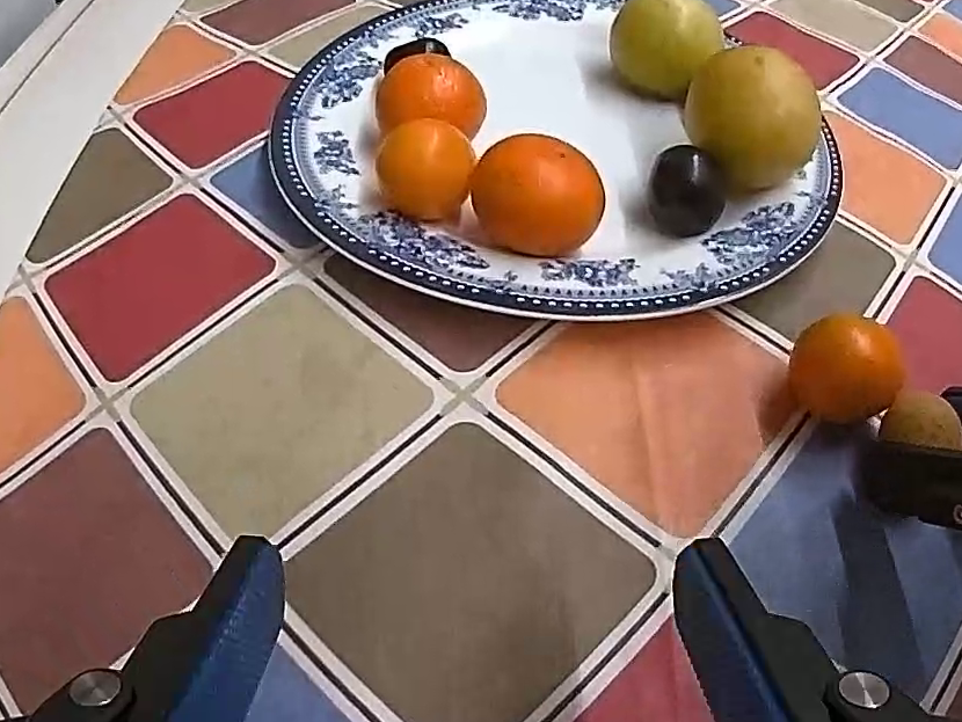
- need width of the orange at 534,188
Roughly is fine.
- Somewhere near 0.04 meters.
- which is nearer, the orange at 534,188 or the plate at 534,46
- Pretty sure it's the orange.
